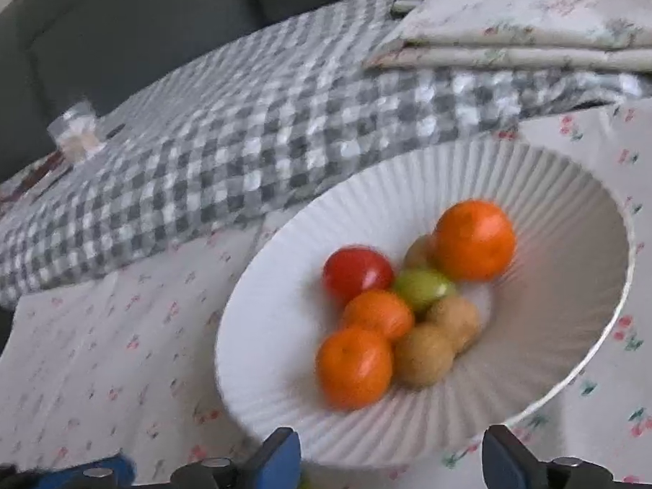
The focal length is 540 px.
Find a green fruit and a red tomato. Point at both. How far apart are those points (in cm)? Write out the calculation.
Green fruit: pixel (420, 287), depth ~ 26.3 cm
Red tomato: pixel (353, 270), depth ~ 27.8 cm
Offset across the image ~ 3.5 cm
Depth offset = 27.8 - 26.3 = 1.5 cm
Total distance = sqrt(offset across the image**2 + depth offset**2) = sqrt(3.5**2 + 1.5**2) = 3.8 cm
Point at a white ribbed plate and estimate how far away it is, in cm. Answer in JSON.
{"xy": [557, 300], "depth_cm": 23.2}
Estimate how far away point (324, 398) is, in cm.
24.5
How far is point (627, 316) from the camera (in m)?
0.23
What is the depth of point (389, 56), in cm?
40.3
